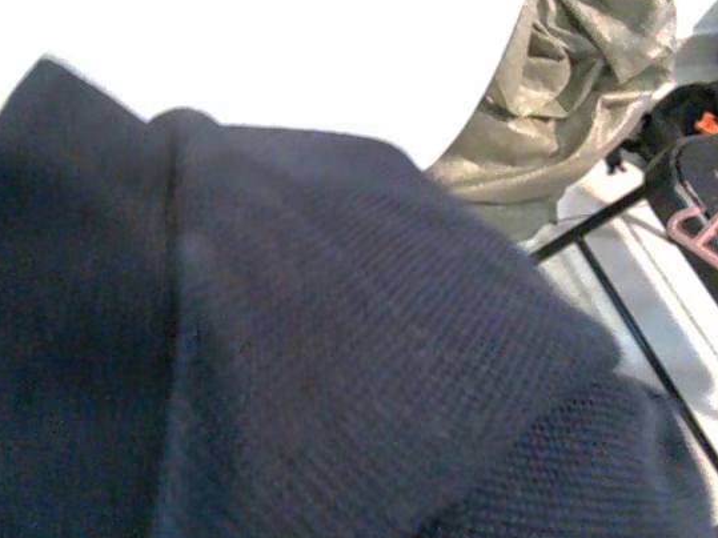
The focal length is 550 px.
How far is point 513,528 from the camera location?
6.5cm

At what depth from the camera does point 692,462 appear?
0.083 metres

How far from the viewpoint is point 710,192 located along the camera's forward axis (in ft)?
1.773

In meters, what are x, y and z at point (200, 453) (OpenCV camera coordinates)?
(-0.018, 0.022, 0.063)

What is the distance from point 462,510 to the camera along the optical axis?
6.7cm

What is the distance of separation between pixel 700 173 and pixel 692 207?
0.166ft

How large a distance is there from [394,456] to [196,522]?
0.079 feet

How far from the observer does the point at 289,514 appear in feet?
0.208

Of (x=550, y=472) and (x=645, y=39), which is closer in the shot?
(x=550, y=472)

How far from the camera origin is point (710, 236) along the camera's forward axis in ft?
1.699

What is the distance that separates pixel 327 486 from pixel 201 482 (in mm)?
15

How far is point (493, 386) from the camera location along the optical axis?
67 mm

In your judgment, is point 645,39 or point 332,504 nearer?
point 332,504

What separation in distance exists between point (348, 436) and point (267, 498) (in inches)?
0.47

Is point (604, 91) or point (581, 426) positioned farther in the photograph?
point (604, 91)

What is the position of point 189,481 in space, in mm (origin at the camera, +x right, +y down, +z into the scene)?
(-19, 24, 63)

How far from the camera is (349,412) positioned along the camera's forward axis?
6.9 cm

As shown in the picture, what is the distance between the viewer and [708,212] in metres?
0.525

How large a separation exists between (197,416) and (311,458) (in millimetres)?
15

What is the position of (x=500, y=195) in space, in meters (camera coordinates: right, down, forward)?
(0.195, -0.102, 0.745)
